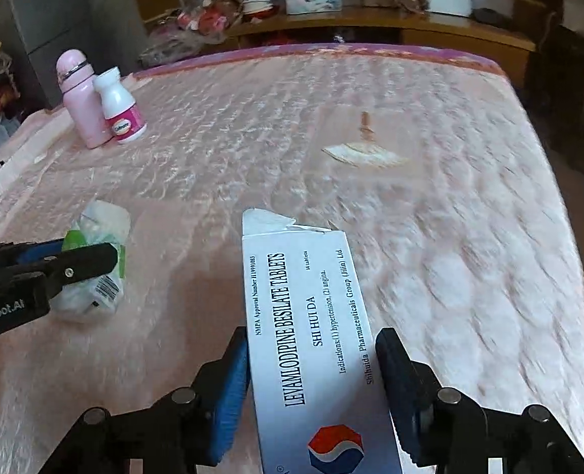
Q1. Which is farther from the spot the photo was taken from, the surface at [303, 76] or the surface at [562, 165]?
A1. the surface at [562, 165]

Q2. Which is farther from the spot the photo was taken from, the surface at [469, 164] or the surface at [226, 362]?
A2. the surface at [469, 164]

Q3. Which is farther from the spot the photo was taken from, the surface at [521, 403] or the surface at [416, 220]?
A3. the surface at [416, 220]

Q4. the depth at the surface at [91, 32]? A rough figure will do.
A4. approx. 1376 mm

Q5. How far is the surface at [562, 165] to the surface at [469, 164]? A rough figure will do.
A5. approx. 1076 mm

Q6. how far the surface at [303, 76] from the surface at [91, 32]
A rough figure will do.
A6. approx. 1972 mm

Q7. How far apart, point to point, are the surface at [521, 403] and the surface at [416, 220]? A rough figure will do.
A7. approx. 134 mm

